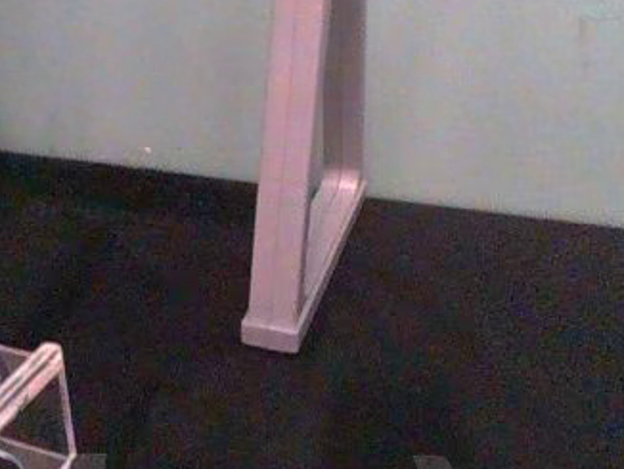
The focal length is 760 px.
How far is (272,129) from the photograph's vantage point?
306 millimetres

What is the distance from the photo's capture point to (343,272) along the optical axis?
0.391 metres

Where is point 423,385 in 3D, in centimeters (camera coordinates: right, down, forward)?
(4.5, 6.1, 31.2)

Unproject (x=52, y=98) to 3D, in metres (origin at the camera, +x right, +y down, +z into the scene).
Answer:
(-0.179, -0.094, 0.504)

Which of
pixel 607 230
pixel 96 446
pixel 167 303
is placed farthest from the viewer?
pixel 607 230

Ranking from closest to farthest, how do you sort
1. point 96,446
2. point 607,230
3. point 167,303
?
1. point 96,446
2. point 167,303
3. point 607,230

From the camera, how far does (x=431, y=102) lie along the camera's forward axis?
1.476 feet

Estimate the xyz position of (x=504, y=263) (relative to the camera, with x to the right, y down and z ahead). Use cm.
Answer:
(10.0, 1.5, 40.8)

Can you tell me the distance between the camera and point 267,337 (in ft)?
1.063

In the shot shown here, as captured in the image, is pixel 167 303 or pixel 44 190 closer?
pixel 167 303

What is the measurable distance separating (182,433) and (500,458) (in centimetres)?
11.5

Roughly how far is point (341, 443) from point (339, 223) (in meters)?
0.154

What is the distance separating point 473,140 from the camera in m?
0.455

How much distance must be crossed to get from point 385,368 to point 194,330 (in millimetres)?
86

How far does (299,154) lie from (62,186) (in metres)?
0.228

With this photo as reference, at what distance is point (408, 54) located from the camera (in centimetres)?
44.0

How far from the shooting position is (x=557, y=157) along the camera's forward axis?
0.448 m

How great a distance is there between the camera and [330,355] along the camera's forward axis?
0.327 metres

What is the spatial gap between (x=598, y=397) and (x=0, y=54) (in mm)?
419

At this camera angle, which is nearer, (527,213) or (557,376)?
(557,376)

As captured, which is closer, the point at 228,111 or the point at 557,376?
the point at 557,376

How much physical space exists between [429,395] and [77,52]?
0.326 meters

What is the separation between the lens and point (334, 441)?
0.916 feet
